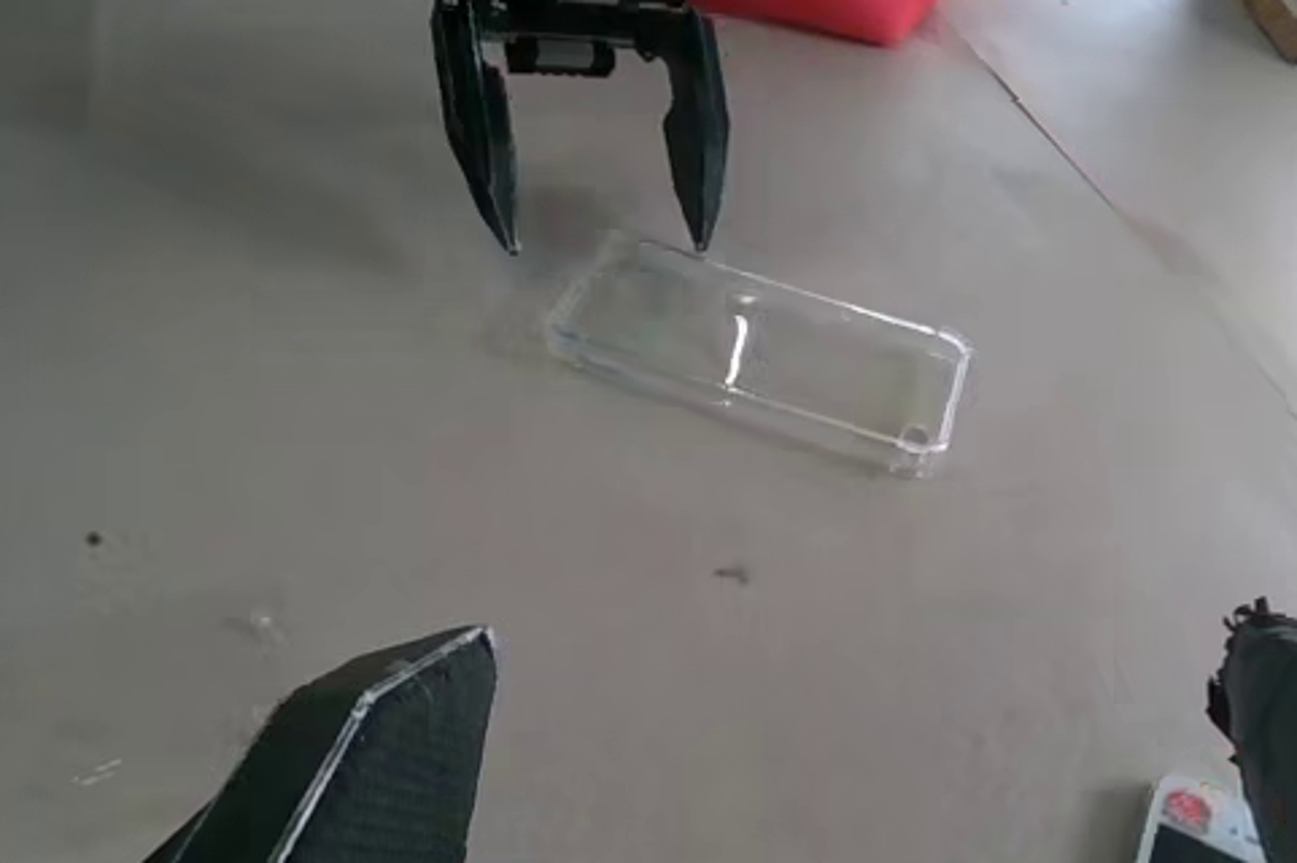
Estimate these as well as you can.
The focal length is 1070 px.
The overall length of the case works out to thirteen centimetres.
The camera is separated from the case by thirty-three centimetres.
